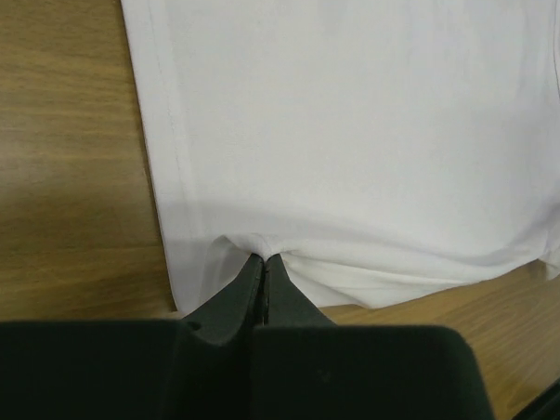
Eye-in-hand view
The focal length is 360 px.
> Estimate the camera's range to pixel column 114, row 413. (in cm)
2.9 centimetres
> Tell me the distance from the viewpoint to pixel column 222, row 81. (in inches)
7.0 inches
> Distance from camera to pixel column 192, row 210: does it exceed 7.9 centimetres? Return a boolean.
true
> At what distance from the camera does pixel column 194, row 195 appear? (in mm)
171 millimetres
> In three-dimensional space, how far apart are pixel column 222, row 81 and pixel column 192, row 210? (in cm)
6.5 centimetres
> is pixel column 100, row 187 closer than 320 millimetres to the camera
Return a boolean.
true
